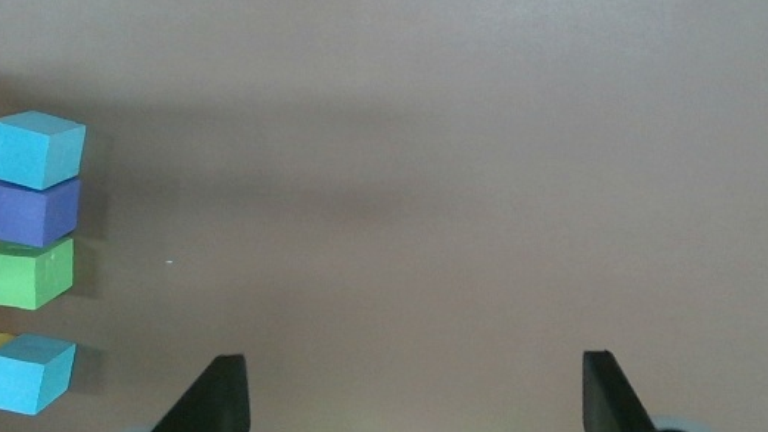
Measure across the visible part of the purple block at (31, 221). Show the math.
True span ≈ 5.9 cm
Edges: (31, 190), (31, 245)
Span in pixels = 245 - 190 = 55 px
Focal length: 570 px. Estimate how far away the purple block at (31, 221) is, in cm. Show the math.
Distance = focal length · true span / span in pixels = 570 · 5.9 / 55 = 61.1 cm
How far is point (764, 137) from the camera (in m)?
0.628
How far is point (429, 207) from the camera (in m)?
0.643
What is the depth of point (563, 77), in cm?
61.3
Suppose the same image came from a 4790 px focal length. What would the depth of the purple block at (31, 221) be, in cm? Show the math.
Distance = focal length · true span / span in pixels = 4790 · 5.9 / 55 = 513.8 cm
